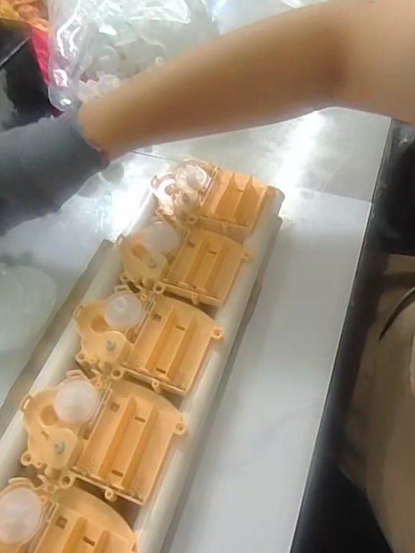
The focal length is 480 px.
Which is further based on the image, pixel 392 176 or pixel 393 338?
pixel 392 176

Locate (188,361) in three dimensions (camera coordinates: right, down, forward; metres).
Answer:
(-0.013, 0.059, 0.335)

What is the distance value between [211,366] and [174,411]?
1.60 inches

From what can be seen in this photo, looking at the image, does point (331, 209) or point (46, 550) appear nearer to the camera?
point (46, 550)

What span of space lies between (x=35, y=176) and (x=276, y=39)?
0.191m

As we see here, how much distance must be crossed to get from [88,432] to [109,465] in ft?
0.082

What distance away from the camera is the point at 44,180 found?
34.2 cm

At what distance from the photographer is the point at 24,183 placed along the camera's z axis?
0.340m

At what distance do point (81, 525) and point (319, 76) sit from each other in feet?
1.056

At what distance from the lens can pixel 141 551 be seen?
0.894 feet

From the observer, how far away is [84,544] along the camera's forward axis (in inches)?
10.87

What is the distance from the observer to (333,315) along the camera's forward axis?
0.391 meters

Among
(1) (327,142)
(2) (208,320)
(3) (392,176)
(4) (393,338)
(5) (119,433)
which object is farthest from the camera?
(3) (392,176)

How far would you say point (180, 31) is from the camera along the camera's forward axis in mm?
465

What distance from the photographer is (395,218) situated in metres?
0.704

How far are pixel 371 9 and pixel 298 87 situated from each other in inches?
2.45

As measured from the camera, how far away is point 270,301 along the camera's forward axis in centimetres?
40.2

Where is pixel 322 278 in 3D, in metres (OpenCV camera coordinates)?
(0.098, 0.001, 0.414)

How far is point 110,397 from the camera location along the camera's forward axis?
324 millimetres

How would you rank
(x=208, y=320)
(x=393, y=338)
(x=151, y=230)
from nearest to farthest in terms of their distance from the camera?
1. (x=208, y=320)
2. (x=151, y=230)
3. (x=393, y=338)

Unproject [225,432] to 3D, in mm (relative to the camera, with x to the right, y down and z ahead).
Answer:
(12, 108, 336)

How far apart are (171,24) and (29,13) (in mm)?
295

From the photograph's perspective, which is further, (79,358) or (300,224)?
(300,224)
